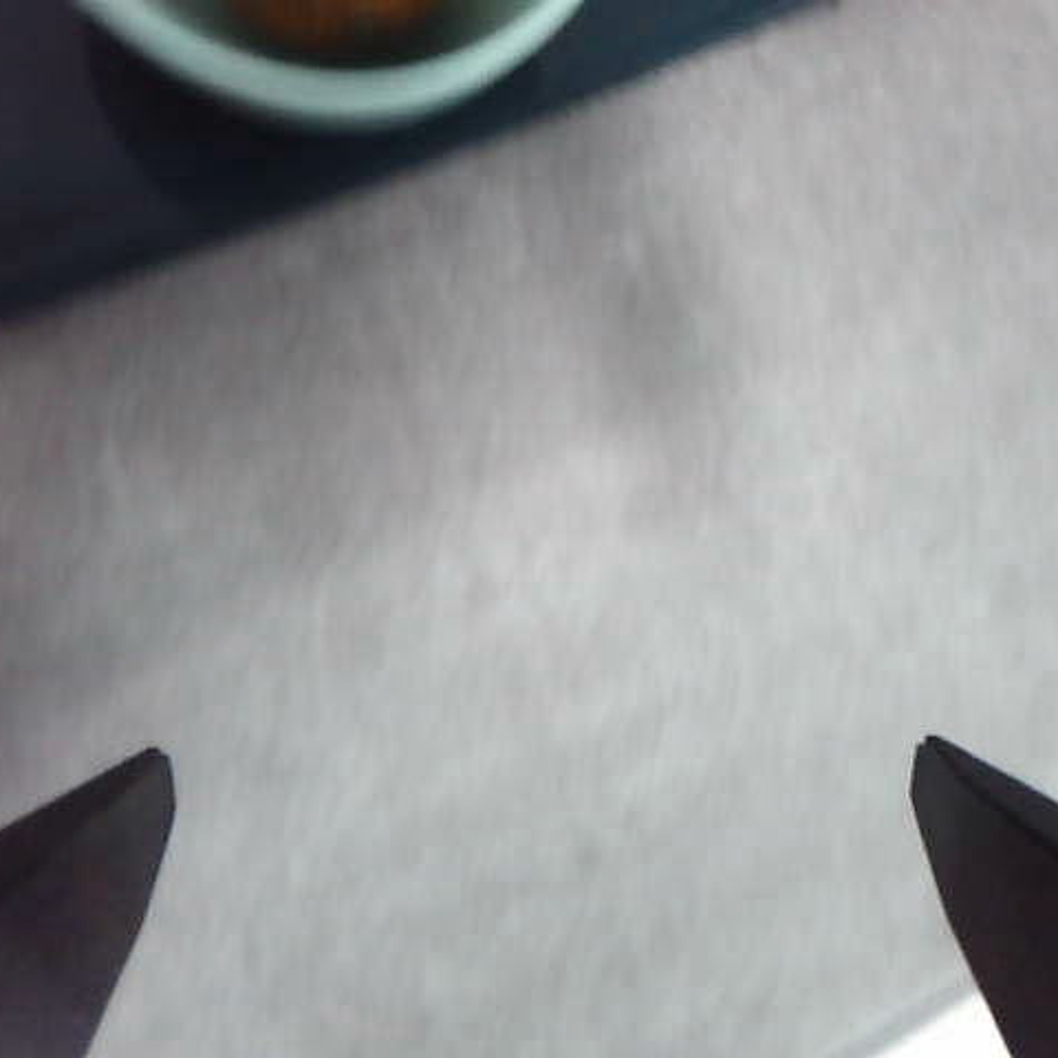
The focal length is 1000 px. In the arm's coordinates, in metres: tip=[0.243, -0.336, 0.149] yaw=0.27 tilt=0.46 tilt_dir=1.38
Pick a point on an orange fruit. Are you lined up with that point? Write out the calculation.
Orange fruit: at (314, 34)
Where the gripper would land: (445, 676)
Error right in the image: about -0.031 m
Error up in the image: about 0.146 m
Image right, in the arm's axes = (cos(yaw), sin(yaw)) = (cos(0.27), sin(0.27)) = (0.964, 0.267)
Image up, in the arm's axes = (-sin(yaw), cos(yaw)) = (-0.267, 0.964)
Move = error right * image right + error up * image up = -0.031 * (0.964, 0.267) + 0.146 * (-0.267, 0.964) = (-0.069, 0.132) m
New position = tip + move = (0.243, -0.336) + (-0.069, 0.132) = (0.174, -0.204) m
Distance to move = sqrt((-0.069)^2 + 0.132^2) = 0.149 m
Lined up (within 0.02 m)? 0.149 >= 0.02, so no
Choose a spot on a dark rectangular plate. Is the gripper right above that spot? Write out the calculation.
Dark rectangular plate: at (14, 164)
Where the gripper would land: (445, 676)
Error right in the image: about -0.096 m
Error up in the image: about 0.116 m
Image right, in the arm's axes = (cos(yaw), sin(yaw)) = (cos(0.27), sin(0.27)) = (0.964, 0.267)
Image up, in the arm's axes = (-sin(yaw), cos(yaw)) = (-0.267, 0.964)
Move = error right * image right + error up * image up = -0.096 * (0.964, 0.267) + 0.116 * (-0.267, 0.964) = (-0.124, 0.086) m
New position = tip + move = (0.243, -0.336) + (-0.124, 0.086) = (0.119, -0.250) m
Distance to move = sqrt((-0.124)^2 + 0.086^2) = 0.151 m
Lined up (within 0.02 m)? 0.151 >= 0.02, so no
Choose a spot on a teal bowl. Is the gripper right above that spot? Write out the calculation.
Teal bowl: at (201, 42)
Where the gripper would land: (445, 676)
Error right in the image: about -0.050 m
Error up in the image: about 0.120 m
Image right, in the arm's axes = (cos(yaw), sin(yaw)) = (cos(0.27), sin(0.27)) = (0.964, 0.267)
Image up, in the arm's axes = (-sin(yaw), cos(yaw)) = (-0.267, 0.964)
Move = error right * image right + error up * image up = -0.050 * (0.964, 0.267) + 0.120 * (-0.267, 0.964) = (-0.080, 0.102) m
New position = tip + move = (0.243, -0.336) + (-0.080, 0.102) = (0.163, -0.234) m
Distance to move = sqrt((-0.080)^2 + 0.102^2) = 0.130 m
Lined up (within 0.02 m)? 0.130 >= 0.02, so no
